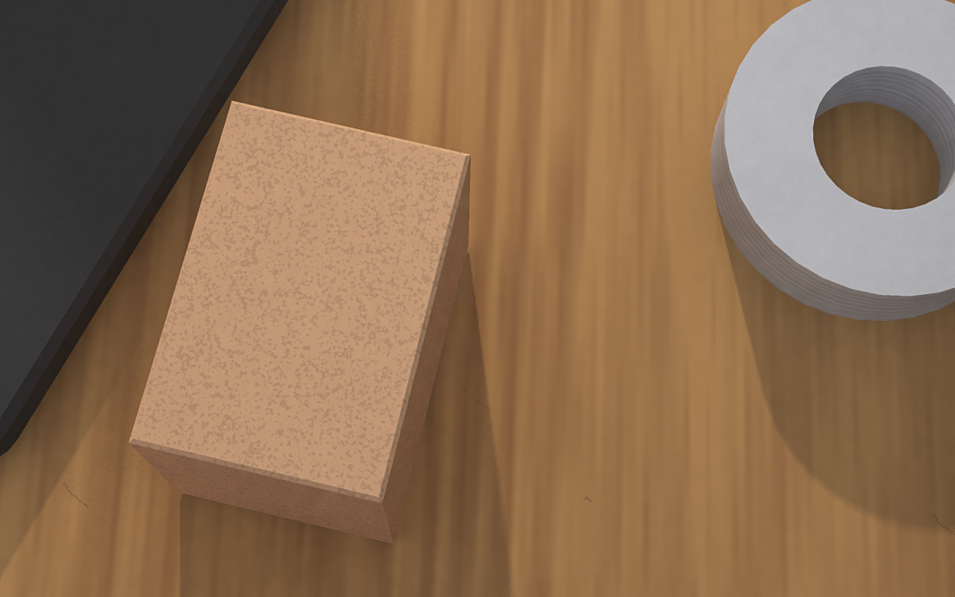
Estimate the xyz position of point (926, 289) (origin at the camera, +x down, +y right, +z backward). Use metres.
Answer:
(-0.002, 0.091, -0.324)

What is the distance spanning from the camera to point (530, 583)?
1.066 feet

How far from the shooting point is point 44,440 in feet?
1.09

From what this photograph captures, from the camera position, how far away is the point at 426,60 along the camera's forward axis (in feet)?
1.17

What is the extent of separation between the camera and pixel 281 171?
0.29 m

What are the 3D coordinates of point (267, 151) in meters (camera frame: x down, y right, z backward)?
(-0.027, -0.038, -0.292)

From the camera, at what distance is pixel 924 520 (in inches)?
12.98

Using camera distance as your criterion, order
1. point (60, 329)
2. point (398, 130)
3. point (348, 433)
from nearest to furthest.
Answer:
point (348, 433)
point (60, 329)
point (398, 130)

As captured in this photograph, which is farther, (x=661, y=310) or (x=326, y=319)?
(x=661, y=310)

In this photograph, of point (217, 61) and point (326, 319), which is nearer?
point (326, 319)

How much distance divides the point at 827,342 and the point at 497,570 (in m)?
0.09

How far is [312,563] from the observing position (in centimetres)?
32.5

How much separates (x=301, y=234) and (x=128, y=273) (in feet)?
0.23

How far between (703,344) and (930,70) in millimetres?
74

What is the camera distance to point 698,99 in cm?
35.5

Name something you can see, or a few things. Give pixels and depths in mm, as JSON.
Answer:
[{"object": "box", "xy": [308, 322], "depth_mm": 283}]

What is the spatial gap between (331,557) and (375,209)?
79 millimetres

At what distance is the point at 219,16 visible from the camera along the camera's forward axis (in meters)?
0.35
